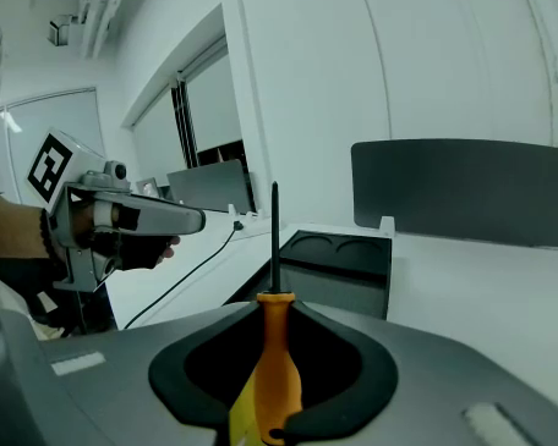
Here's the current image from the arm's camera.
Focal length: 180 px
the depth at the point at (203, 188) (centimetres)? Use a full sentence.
From the lens, the point at (203, 188) is about 94.8 centimetres away.
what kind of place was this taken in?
a white room with desks
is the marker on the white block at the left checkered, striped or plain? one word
checkered
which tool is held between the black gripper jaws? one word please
screwdriver
